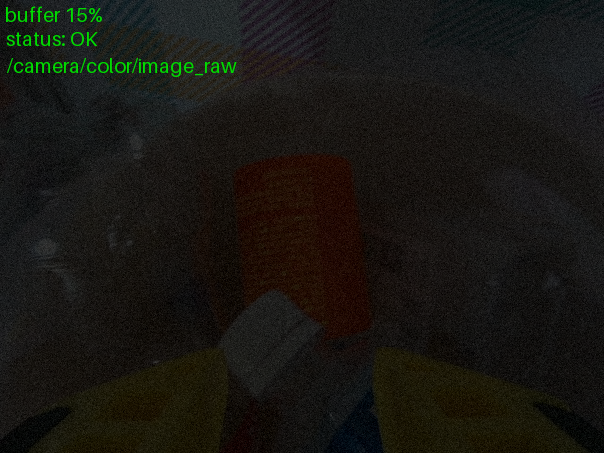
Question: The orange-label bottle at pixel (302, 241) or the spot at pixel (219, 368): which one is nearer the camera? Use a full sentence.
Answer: In this photo, of the orange-label bottle at pixel (302, 241) and the spot at pixel (219, 368), the one closer to the camera is the spot at pixel (219, 368).

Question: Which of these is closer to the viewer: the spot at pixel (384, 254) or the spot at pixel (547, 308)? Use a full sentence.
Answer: Between the spot at pixel (547, 308) and the spot at pixel (384, 254), the nearer to the camera turns out to be the spot at pixel (547, 308).

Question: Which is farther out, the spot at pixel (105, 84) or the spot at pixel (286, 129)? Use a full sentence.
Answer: As for the spot at pixel (105, 84) and the spot at pixel (286, 129), the farther away is the spot at pixel (105, 84).

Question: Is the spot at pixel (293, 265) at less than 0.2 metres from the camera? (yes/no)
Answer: yes

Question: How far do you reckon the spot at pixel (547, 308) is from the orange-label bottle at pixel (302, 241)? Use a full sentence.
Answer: The spot at pixel (547, 308) and the orange-label bottle at pixel (302, 241) sit about 0.092 metres from each other.

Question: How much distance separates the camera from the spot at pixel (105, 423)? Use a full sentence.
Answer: The camera is separated from the spot at pixel (105, 423) by 0.058 metres.

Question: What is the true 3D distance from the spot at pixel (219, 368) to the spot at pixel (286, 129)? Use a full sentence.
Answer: The distance from the spot at pixel (219, 368) to the spot at pixel (286, 129) is 0.134 metres.

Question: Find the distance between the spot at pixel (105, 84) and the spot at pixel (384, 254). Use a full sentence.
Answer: The actual distance between the spot at pixel (105, 84) and the spot at pixel (384, 254) is close to 0.445 metres.

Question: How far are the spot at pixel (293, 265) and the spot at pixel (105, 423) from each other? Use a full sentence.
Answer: The spot at pixel (105, 423) lies at a distance from the spot at pixel (293, 265) of about 0.091 metres.

